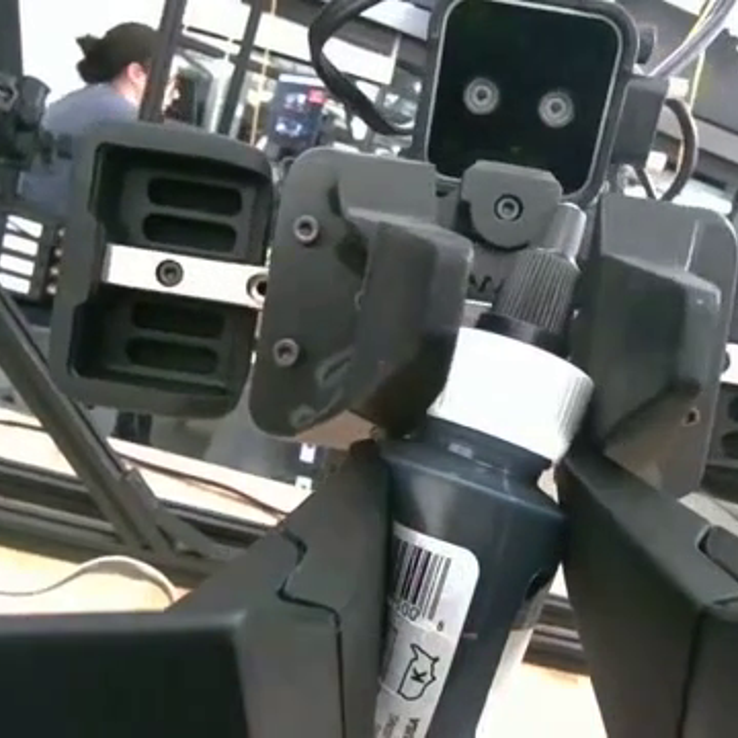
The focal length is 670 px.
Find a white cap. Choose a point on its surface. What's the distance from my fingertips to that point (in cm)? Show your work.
Where the fingertips would meet: at (487, 478), depth ≈ 10.9 cm
White cap: at (515, 396), depth ≈ 9.1 cm
Forward = object depth - fingertip depth = 9.1 - 10.9 = -1.8 cm
Right of the fingertips ≈ 0.2 cm
Down from the fingertips ≈ -1.4 cm
Straight-line distance = sqrt(forward^2 + right^2 + down^2) = sqrt((-1.8)^2 + 0.2^2 + (-1.4)^2) = 2.3 cm
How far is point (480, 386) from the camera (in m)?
0.09
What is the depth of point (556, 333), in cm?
10.6
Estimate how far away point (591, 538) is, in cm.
8.3
